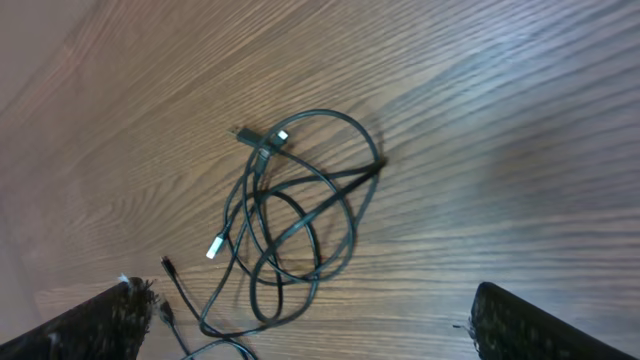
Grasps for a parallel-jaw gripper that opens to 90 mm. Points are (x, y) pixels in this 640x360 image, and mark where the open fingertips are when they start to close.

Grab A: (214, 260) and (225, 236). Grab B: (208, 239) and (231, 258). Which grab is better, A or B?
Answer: B

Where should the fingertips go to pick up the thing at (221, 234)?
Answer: [[213, 231], [232, 246]]

